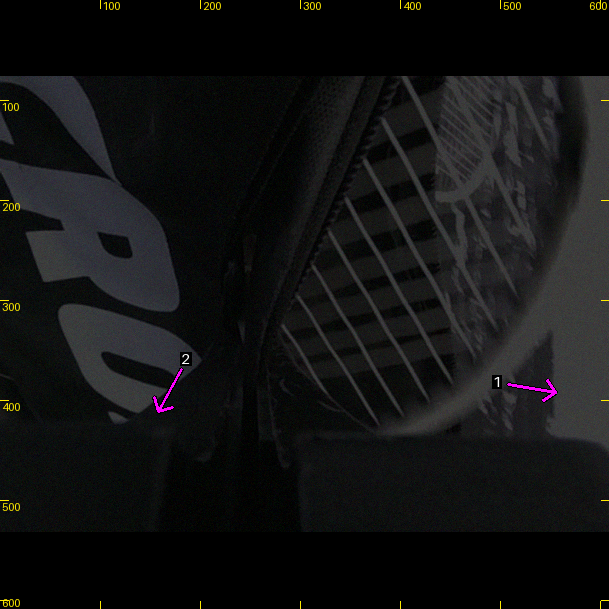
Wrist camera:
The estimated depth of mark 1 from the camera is 687 mm.
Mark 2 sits 87 mm from the camera.
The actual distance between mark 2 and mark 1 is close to 685 mm.
